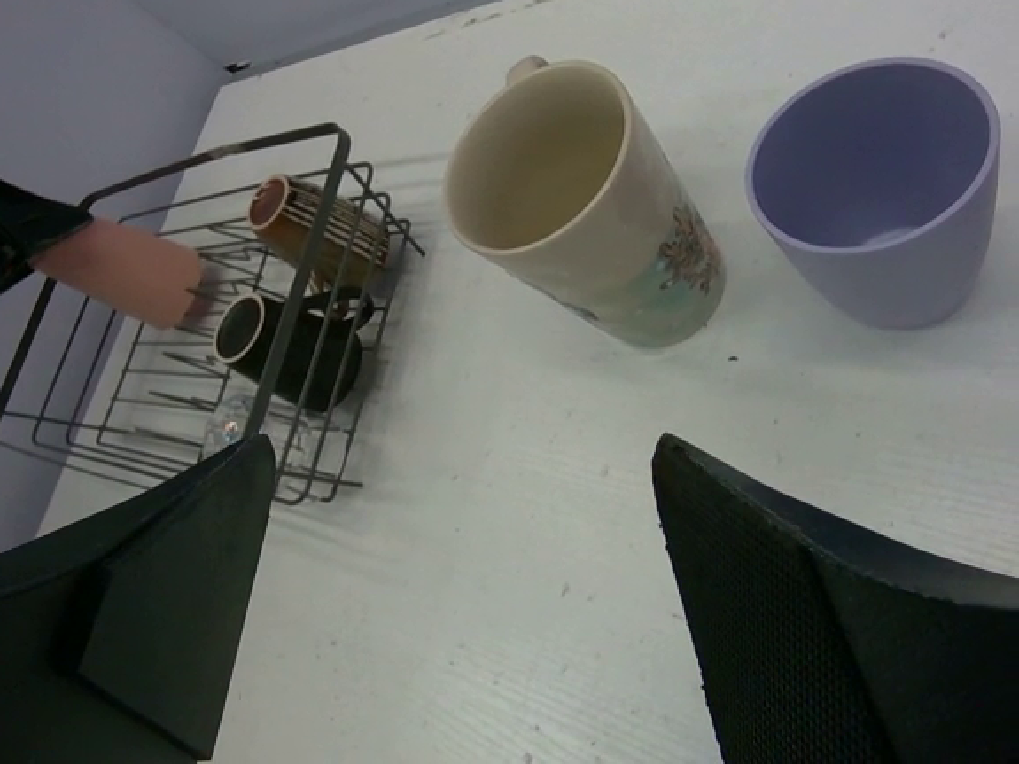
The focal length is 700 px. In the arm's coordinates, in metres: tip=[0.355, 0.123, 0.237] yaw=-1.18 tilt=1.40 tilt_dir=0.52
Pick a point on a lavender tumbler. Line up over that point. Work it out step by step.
Lavender tumbler: pixel (874, 169)
Going straight down, the gripper lands at: (763, 574)
Offset right in the picture ≈ 0.089 m
Offset up in the picture ≈ 0.145 m
Picture right, in the arm's axes = (cos(yaw), sin(yaw)) = (cos(-1.18), sin(-1.18)) = (0.381, -0.925)
Picture up, in the arm's axes = (-sin(yaw), cos(yaw)) = (0.925, 0.381)
Move = offset right × picture right + offset up × picture up = 0.089 × (0.381, -0.925) + 0.145 × (0.925, 0.381) = (0.168, -0.027) m
Target = tip + move = (0.355, 0.123) + (0.168, -0.027) = (0.523, 0.096) m
Distance to move = √(0.168² + (-0.027)²) = 0.170 m
Already lined up (within 0.02 m)? 0.170 ≥ 0.02, so no
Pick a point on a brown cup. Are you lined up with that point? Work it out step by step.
Brown cup: pixel (284, 204)
Going straight down, the gripper lands at: (763, 574)
Offset right in the picture ≈ -0.218 m
Offset up in the picture ≈ 0.235 m
Picture right, in the arm's axes = (cos(yaw), sin(yaw)) = (cos(-1.18), sin(-1.18)) = (0.381, -0.925)
Picture up, in the arm's axes = (-sin(yaw), cos(yaw)) = (0.925, 0.381)
Move = offset right × picture right + offset up × picture up = -0.218 × (0.381, -0.925) + 0.235 × (0.925, 0.381) = (0.134, 0.291) m
Target = tip + move = (0.355, 0.123) + (0.134, 0.291) = (0.489, 0.414) m
Distance to move = √(0.134² + 0.291²) = 0.320 m
Lined up (within 0.02 m)? 0.320 ≥ 0.02, so no
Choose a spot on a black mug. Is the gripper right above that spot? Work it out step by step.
Black mug: pixel (248, 325)
Going straight down, the gripper lands at: (763, 574)
Offset right in the picture ≈ -0.252 m
Offset up in the picture ≈ 0.163 m
Picture right, in the arm's axes = (cos(yaw), sin(yaw)) = (cos(-1.18), sin(-1.18)) = (0.381, -0.925)
Picture up, in the arm's axes = (-sin(yaw), cos(yaw)) = (0.925, 0.381)
Move = offset right × picture right + offset up × picture up = -0.252 × (0.381, -0.925) + 0.163 × (0.925, 0.381) = (0.055, 0.295) m
Target = tip + move = (0.355, 0.123) + (0.055, 0.295) = (0.410, 0.418) m
Distance to move = √(0.055² + 0.295²) = 0.300 m
Lined up (within 0.02 m)? 0.300 ≥ 0.02, so no
